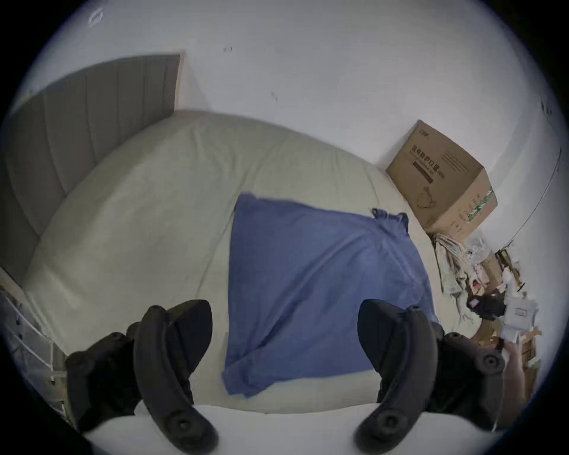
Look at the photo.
the spot at (212, 214) depth (from camera): 35 centimetres
distance between the spot at (221, 319) and the spot at (335, 248): 30 centimetres
Euclidean the spot at (282, 329)–the spot at (343, 131): 108 centimetres
camera depth of the spot at (216, 106): 78 centimetres
distance camera to the spot at (236, 246): 32 centimetres
